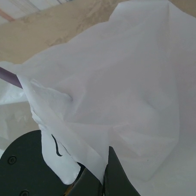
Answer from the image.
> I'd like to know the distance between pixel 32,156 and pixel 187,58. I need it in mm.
309 mm
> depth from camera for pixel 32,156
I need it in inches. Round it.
4 in
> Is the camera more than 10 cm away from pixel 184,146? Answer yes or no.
yes
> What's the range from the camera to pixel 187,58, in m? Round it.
0.31 m
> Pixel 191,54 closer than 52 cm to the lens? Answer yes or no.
yes
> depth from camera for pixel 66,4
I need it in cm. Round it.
50 cm
